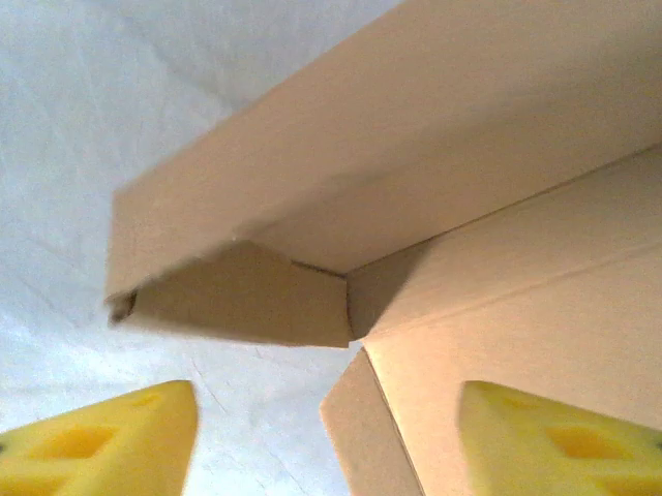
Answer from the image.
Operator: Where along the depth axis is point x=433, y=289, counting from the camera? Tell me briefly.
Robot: From where the picture was taken, point x=433, y=289 is about 21 cm away.
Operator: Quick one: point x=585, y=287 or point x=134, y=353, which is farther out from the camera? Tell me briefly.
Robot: Of point x=134, y=353 and point x=585, y=287, the more remote from the camera is point x=134, y=353.
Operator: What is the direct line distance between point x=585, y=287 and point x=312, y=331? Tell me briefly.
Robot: The direct distance between point x=585, y=287 and point x=312, y=331 works out to 13 cm.
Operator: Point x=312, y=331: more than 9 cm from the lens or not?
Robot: yes
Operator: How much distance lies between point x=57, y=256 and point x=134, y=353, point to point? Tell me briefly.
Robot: Measured point to point, point x=57, y=256 and point x=134, y=353 are 7 cm apart.
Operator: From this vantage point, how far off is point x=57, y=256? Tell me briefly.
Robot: Point x=57, y=256 is at a depth of 20 cm.
